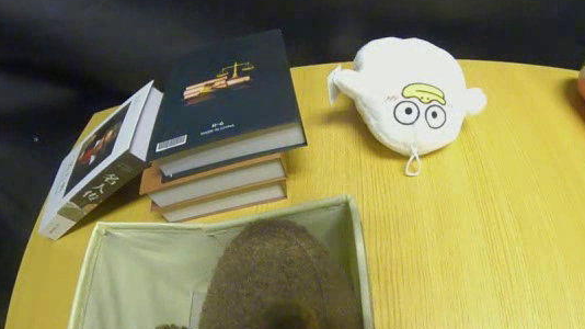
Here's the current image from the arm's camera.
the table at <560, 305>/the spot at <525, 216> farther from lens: The spot at <525, 216>
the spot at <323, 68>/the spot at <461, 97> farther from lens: The spot at <323, 68>
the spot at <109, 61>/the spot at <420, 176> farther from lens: The spot at <109, 61>
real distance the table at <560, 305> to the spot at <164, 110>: 0.52m
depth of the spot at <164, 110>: 0.43m
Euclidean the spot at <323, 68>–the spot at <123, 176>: 0.41m
